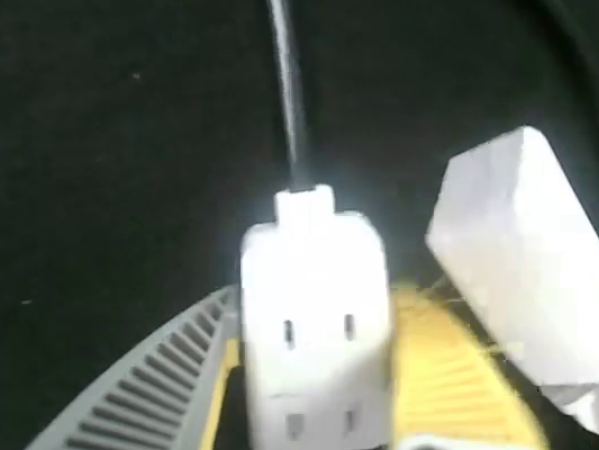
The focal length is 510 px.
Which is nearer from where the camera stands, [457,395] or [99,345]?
[457,395]

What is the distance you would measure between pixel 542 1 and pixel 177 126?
0.272ft

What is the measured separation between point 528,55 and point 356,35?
0.039 meters

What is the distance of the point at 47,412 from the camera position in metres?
0.126

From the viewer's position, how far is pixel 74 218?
0.374 ft

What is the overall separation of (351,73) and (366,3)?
0.014 metres

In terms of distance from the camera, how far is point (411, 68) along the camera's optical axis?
4.41 inches

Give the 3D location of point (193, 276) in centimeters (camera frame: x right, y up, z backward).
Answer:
(-2.5, -1.2, -12.0)

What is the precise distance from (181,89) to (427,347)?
73 mm

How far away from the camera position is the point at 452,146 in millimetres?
118

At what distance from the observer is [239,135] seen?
0.112 m

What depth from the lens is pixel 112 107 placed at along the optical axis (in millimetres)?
108

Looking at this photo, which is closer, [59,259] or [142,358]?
[142,358]

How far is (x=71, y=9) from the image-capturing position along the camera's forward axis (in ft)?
0.337

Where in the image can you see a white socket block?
(314,348)

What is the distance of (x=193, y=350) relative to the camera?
0.332ft

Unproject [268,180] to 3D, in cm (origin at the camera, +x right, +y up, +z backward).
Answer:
(-0.7, 1.0, -11.6)
